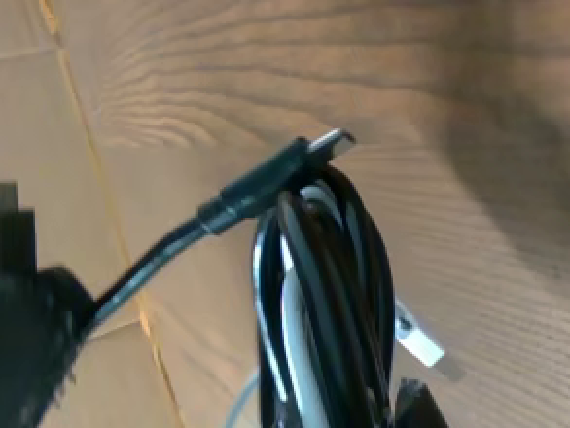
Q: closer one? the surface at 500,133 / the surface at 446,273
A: the surface at 500,133
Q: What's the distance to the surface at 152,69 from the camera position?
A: ~47.5 cm
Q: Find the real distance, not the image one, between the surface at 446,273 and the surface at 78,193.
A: ~73.0 cm
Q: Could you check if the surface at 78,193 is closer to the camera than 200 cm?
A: yes
